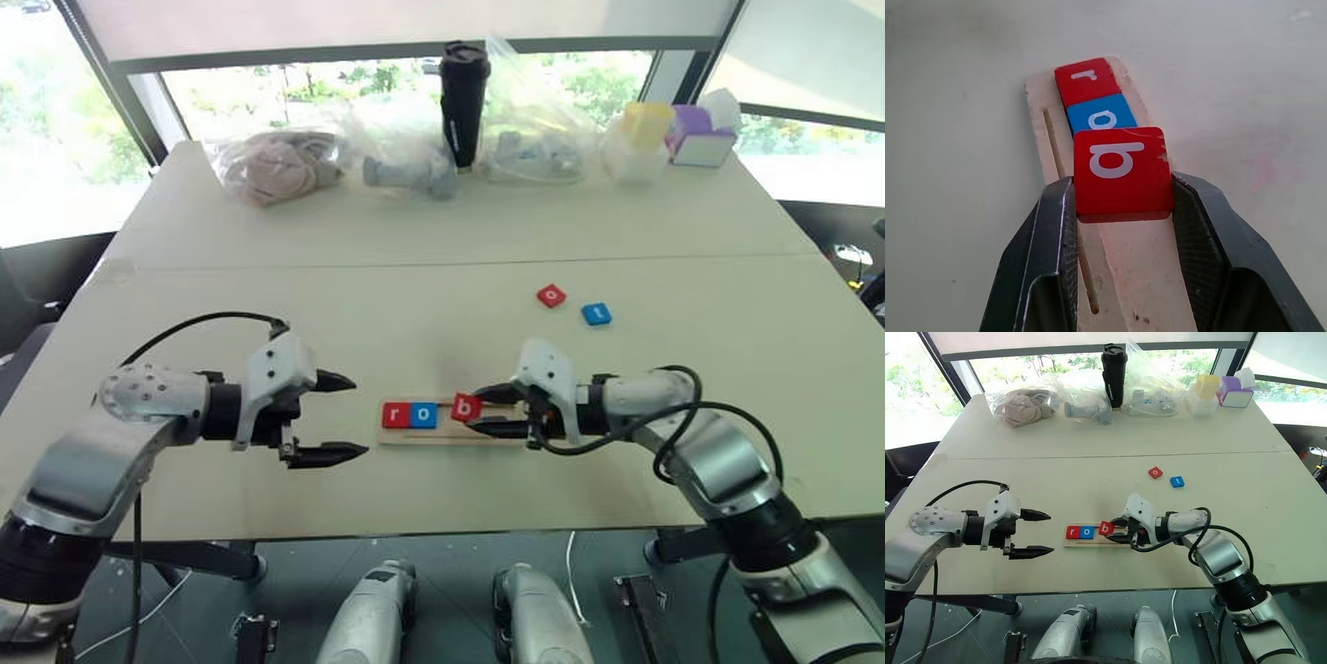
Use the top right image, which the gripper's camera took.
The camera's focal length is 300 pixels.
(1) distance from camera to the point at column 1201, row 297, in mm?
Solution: approximately 69mm
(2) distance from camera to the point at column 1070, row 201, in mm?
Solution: approximately 86mm
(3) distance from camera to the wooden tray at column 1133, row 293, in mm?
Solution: approximately 115mm
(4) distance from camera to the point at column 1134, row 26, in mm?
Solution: approximately 208mm
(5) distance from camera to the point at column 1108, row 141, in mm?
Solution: approximately 104mm
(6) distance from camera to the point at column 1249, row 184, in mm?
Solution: approximately 142mm
